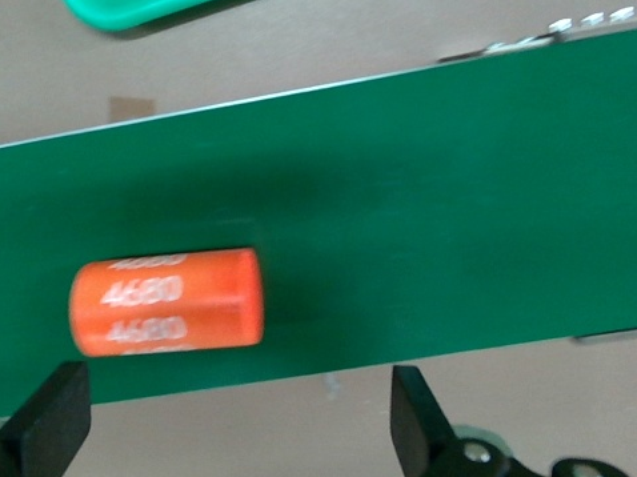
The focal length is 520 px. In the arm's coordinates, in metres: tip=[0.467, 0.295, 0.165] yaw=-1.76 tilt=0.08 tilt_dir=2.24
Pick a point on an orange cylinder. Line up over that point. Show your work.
Orange cylinder: at (167, 299)
Spot straight below the gripper: (262, 295)
Offset right in the picture ~ -0.041 m
Offset up in the picture ~ 0.002 m
Picture right, in the arm's axes = (cos(yaw), sin(yaw)) = (cos(-1.76), sin(-1.76)) = (-0.188, -0.982)
Picture up, in the arm's axes = (-sin(yaw), cos(yaw)) = (0.982, -0.188)
Move = offset right * picture right + offset up * picture up = -0.041 * (-0.188, -0.982) + 0.002 * (0.982, -0.188) = (0.010, 0.040) m
Target = tip + move = (0.467, 0.295) + (0.010, 0.040) = (0.477, 0.335) m
Length of the move = sqrt(0.010**2 + 0.040**2) = 0.041 m
Lined up to begin with (within 0.02 m)? 0.041 >= 0.02, so no
